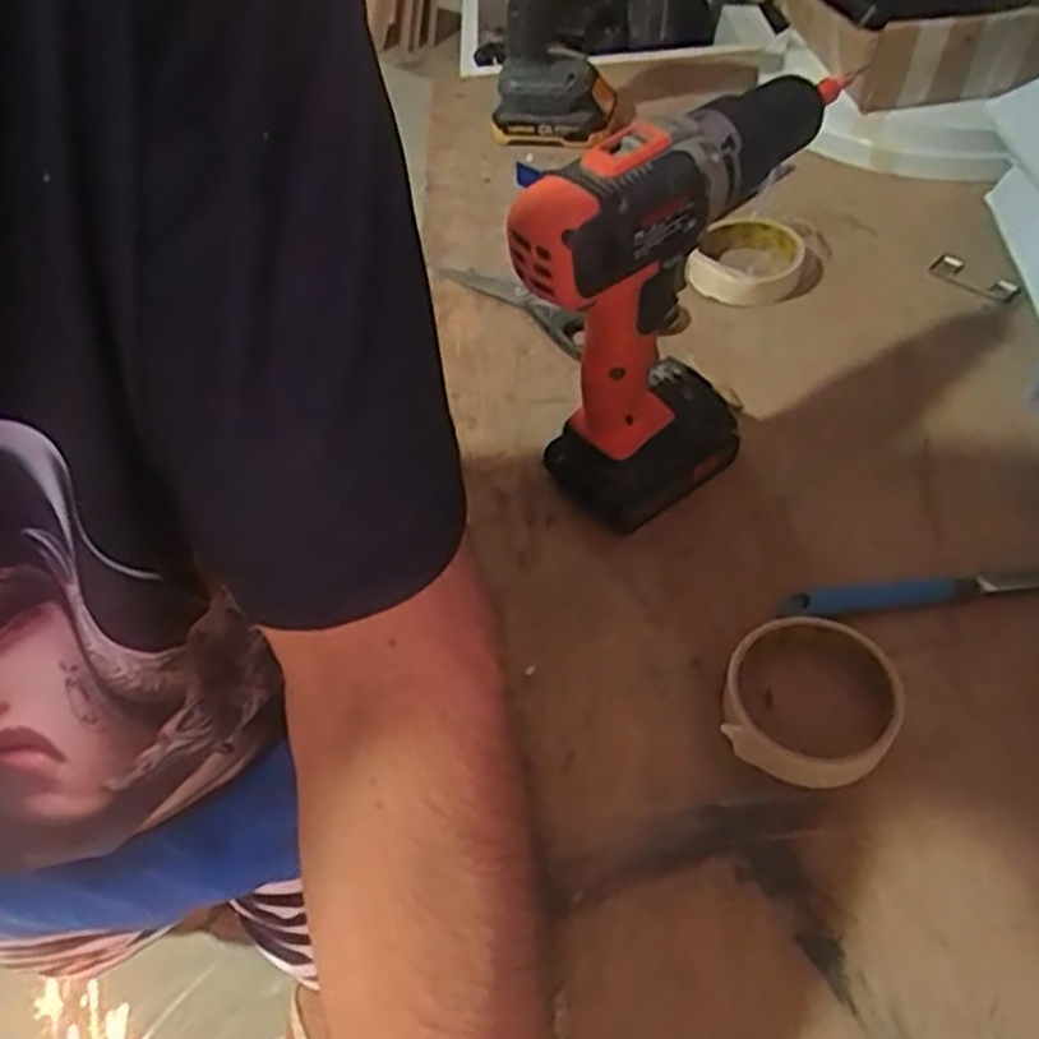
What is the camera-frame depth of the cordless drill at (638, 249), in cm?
49.9
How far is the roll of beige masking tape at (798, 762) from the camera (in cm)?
45.0
